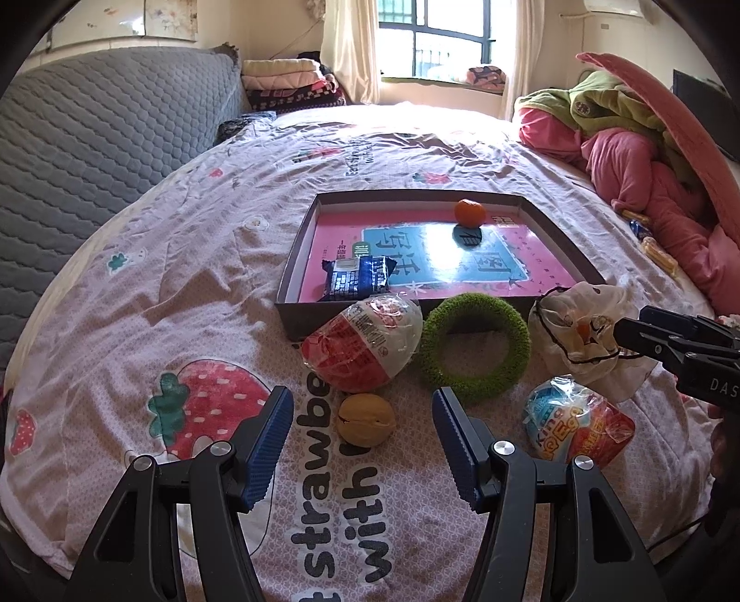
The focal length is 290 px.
For which would a laser rangefinder at the camera measure a shorter light flight time: the tangerine @ (469, 211) or the walnut @ (366, 419)?
the walnut
Looking through the camera, which side of the large red-and-white surprise egg @ (363, 346) does the smaller wrapped Kinder Joy egg @ (576, 428) not sit on, right or left?
left
Would it be accurate to say the tangerine @ (469, 211) is farther from the camera than the smaller wrapped Kinder Joy egg @ (576, 428)?
yes
If the picture loses rows of pixels from its top, does the blue snack packet @ (358, 275) outlast the smaller wrapped Kinder Joy egg @ (576, 428)?
no
If you ran a tape measure from the lens to each object, which of the smaller wrapped Kinder Joy egg @ (576, 428) or the blue snack packet @ (358, 275) would give the smaller reading?
the smaller wrapped Kinder Joy egg
For someone looking through this camera's viewfinder, is the smaller wrapped Kinder Joy egg @ (576, 428) on their left or right?
right
